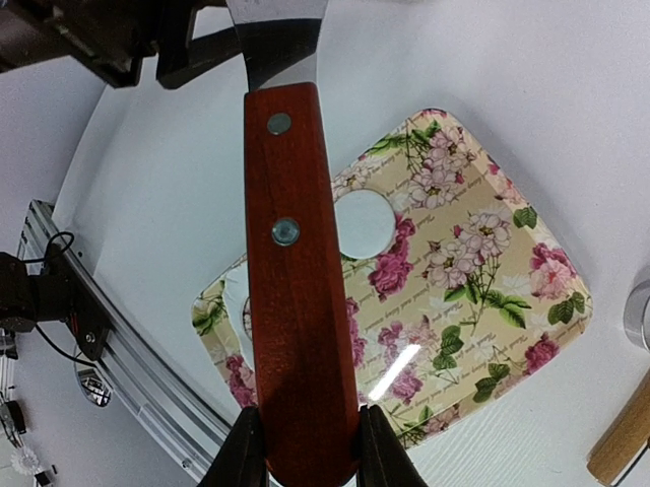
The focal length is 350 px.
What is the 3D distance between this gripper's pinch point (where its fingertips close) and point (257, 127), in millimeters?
86

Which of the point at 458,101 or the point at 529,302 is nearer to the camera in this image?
the point at 529,302

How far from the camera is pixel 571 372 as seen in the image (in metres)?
0.212

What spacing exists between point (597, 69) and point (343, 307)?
32.2 cm

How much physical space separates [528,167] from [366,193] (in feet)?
0.442

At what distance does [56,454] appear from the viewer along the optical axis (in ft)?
1.436

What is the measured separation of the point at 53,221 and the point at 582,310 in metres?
0.686

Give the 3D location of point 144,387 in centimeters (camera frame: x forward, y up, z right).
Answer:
(34.7, -16.5, -19.9)

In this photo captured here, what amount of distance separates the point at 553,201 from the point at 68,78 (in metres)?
0.619

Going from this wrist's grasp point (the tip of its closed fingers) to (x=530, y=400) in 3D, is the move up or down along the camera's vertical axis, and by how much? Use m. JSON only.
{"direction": "down", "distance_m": 0.072}

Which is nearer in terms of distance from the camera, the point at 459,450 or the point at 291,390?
the point at 291,390

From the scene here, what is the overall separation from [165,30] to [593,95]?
1.055ft

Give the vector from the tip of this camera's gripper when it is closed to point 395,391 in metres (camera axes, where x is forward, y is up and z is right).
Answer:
(0.165, -0.066, 0.060)

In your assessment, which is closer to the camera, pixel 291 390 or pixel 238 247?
pixel 291 390

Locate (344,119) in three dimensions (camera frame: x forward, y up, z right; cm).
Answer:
(29.5, 11.0, 2.4)

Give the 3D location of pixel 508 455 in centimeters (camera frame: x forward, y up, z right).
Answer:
(22.2, -17.4, 15.7)

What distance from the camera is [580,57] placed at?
0.220 metres

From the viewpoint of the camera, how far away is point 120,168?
0.402m

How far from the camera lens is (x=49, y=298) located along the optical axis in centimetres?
35.2

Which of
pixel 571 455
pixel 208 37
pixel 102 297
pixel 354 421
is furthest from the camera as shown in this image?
pixel 102 297

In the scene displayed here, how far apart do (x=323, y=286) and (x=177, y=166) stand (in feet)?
1.096

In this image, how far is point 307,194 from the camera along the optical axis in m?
0.089

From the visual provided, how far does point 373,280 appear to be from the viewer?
0.892 ft

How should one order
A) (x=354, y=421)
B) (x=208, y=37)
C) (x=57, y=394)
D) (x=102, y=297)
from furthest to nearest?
(x=57, y=394) > (x=102, y=297) > (x=208, y=37) > (x=354, y=421)

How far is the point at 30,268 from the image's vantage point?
45.8 centimetres

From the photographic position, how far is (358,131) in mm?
290

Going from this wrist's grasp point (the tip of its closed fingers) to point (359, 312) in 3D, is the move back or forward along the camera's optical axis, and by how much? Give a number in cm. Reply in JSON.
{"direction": "forward", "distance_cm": 17.9}
